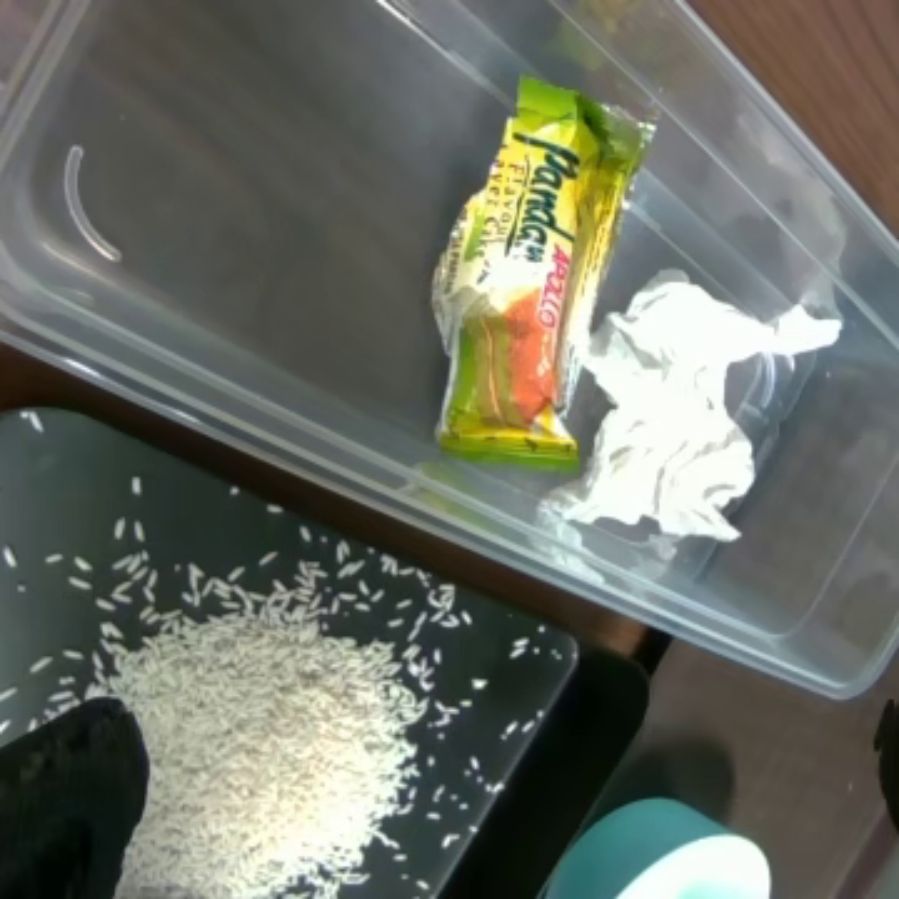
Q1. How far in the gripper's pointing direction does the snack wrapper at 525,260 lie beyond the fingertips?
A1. about 17.9 centimeters

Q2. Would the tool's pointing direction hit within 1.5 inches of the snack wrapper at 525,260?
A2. yep

